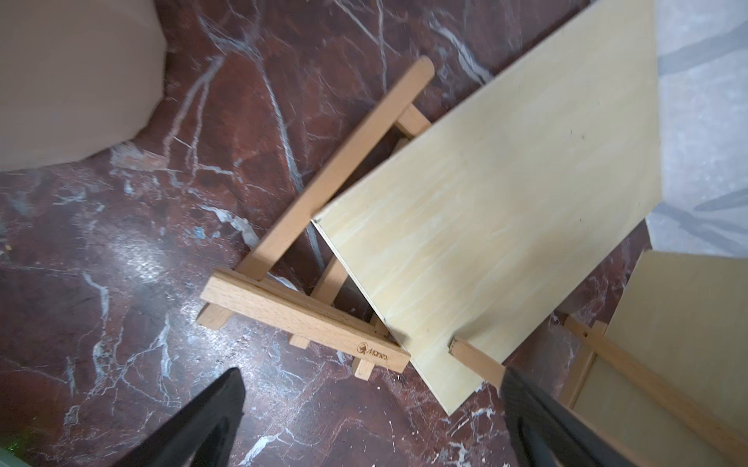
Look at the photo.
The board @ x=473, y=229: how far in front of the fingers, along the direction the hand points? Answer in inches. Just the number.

7.3

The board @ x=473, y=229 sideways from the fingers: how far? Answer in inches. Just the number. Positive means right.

4.2

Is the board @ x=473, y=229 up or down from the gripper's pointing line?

down

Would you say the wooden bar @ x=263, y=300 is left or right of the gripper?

left

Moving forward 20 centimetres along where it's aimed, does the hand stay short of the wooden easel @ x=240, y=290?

no

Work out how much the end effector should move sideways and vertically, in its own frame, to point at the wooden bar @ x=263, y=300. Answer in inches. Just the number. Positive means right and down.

-3.1, 1.6

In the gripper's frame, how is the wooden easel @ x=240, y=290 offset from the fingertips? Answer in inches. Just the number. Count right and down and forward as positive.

-3.6, 1.1, 3.3

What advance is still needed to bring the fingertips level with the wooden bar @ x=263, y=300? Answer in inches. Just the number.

3.4

